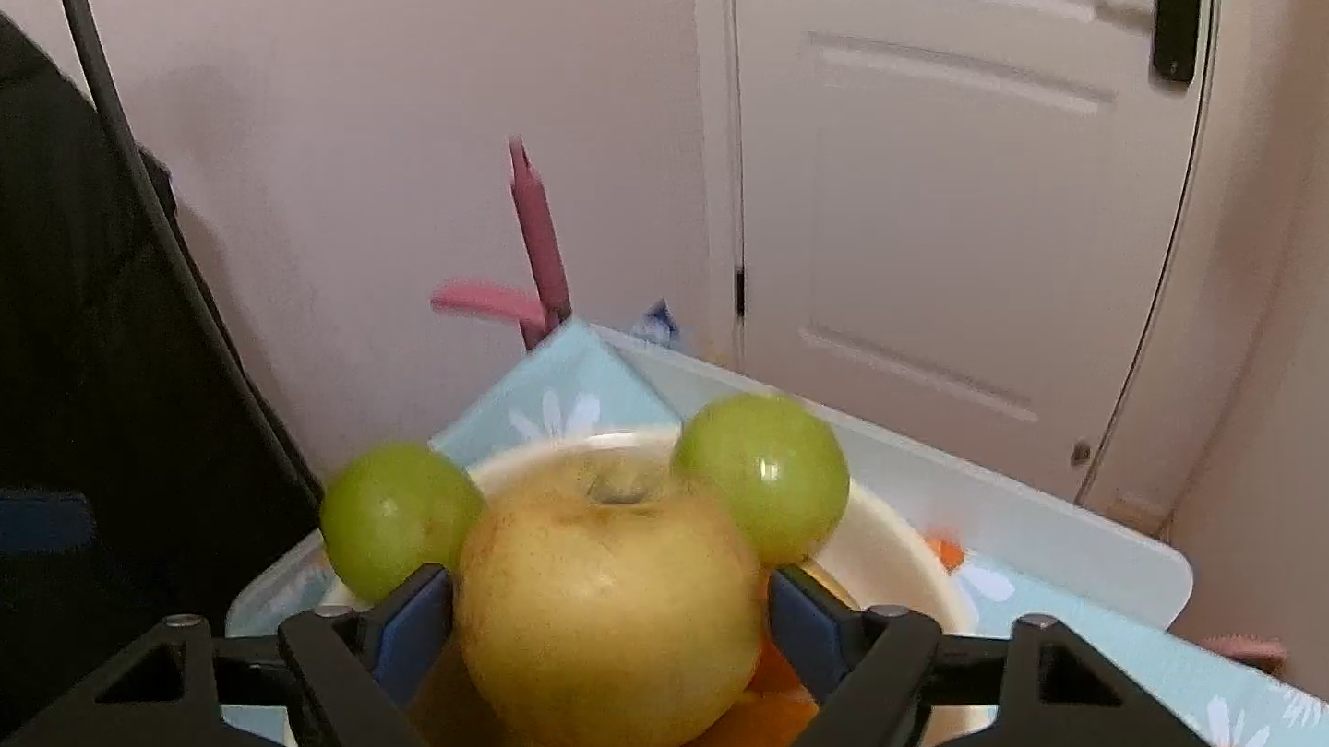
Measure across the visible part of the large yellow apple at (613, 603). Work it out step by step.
Real size ~ 5.6 cm
Endpoints: (481, 692), (734, 523)
Apparent size = sqrt((734 - 481)**2 + (692 - 523)**2) = 304 px
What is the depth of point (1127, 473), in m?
0.976
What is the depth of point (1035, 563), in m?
0.211
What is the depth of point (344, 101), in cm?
62.9
